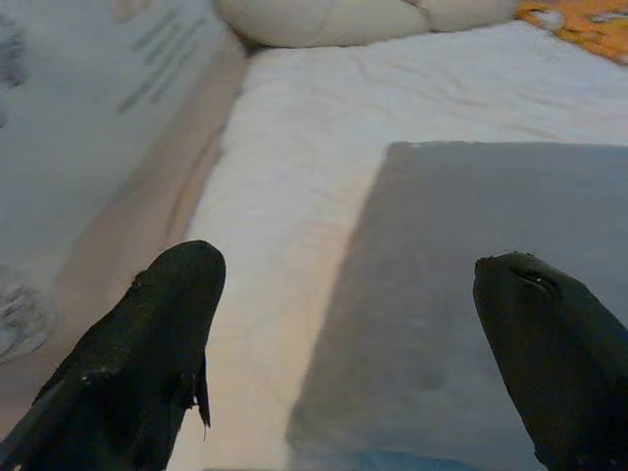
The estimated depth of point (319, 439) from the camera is 0.21 m.
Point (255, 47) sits 0.96 m from the camera.
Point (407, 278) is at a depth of 0.23 m.
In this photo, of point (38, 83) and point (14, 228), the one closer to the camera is point (14, 228).
